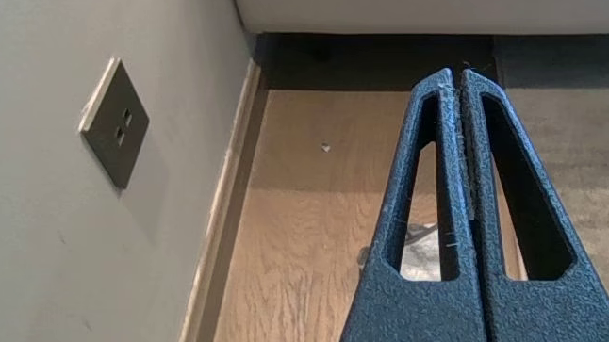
How much farther off is point (318, 126) than the warm brown wood-plank floor at (290, 268)? Measure in inches. A rough figure will do.

Approx. 6in

What's the range from the camera to point (157, 85)? Measure in inches. A rough figure will do.

Approx. 26in

Compare the depth of point (251, 170) and point (34, 315); which is closer to the camera?

Point (34, 315)

What's the range from the camera to point (78, 190)? Measure in inches. A rough figure will do.

Approx. 21in

How far from the camera would you say point (293, 187) is? Measure in inches. A rough figure will do.

Approx. 37in

distance from camera to point (336, 26)? Measure in inches. A rough figure will do.

Approx. 36in

Could you tell me how far apart the warm brown wood-plank floor at (290, 268) and point (157, 85) really are? Measure in inches. A rough figure will do.

Approx. 13in

